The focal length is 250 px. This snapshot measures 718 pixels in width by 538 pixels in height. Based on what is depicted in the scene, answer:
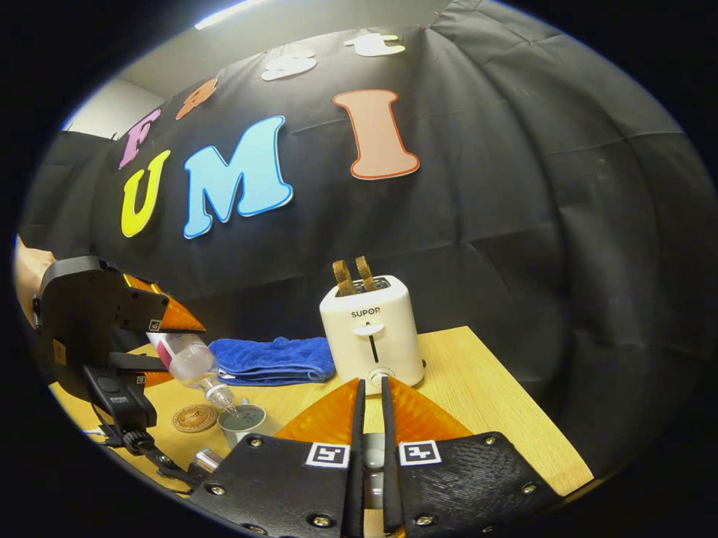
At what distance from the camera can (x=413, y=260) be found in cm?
50.8

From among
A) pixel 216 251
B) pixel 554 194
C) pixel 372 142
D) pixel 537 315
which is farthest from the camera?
pixel 216 251

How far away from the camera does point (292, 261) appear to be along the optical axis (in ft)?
1.701

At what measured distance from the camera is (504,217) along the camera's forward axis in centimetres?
42.5

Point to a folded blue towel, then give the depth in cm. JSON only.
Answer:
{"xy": [272, 358], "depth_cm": 42.8}

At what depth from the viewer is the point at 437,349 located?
16.31 inches

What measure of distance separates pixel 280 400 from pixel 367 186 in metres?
0.502

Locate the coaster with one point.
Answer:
[195, 417]

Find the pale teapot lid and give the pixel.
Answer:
(373, 455)

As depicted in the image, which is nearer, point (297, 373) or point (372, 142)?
point (297, 373)

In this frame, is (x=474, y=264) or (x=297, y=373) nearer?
(x=297, y=373)

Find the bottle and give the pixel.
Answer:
(189, 361)

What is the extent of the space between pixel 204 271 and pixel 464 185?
0.681m

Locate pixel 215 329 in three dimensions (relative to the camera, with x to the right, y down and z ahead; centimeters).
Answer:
(-40.0, 18.5, 55.5)

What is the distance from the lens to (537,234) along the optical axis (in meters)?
0.375

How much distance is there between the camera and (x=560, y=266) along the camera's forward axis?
34.0 cm

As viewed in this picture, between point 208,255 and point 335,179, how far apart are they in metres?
0.384

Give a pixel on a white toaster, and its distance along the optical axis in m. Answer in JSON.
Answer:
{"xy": [371, 329], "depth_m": 0.274}

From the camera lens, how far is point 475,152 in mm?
444

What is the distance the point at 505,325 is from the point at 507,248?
19.5 centimetres

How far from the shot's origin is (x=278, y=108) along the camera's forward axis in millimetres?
495

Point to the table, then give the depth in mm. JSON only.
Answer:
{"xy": [489, 404], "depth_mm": 215}

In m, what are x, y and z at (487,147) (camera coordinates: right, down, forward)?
(0.293, -0.323, 0.427)
